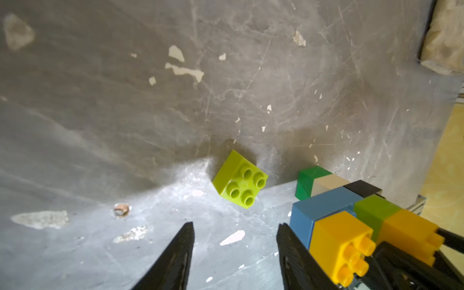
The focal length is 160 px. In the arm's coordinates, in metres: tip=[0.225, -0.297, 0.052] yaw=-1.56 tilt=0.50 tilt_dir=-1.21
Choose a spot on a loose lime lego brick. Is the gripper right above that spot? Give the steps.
Loose lime lego brick: pixel (239, 179)
Going straight down, the gripper lands at: (207, 191)
Gap right in the image ≈ 0.019 m
Gap up in the image ≈ 0.016 m
Image right, in the arm's axes = (cos(yaw), sin(yaw)) = (cos(-1.56), sin(-1.56)) = (0.011, -1.000)
Image up, in the arm's axes = (-sin(yaw), cos(yaw)) = (1.000, 0.011)
Move = gap right · image right + gap up · image up = 0.019 · (0.011, -1.000) + 0.016 · (1.000, 0.011) = (0.016, -0.019) m
Target = tip + move = (0.225, -0.297) + (0.016, -0.019) = (0.241, -0.316) m
Length of the move = √(0.016² + (-0.019)²) = 0.025 m
Lined up (within 0.02 m)? 0.025 ≥ 0.02, so no
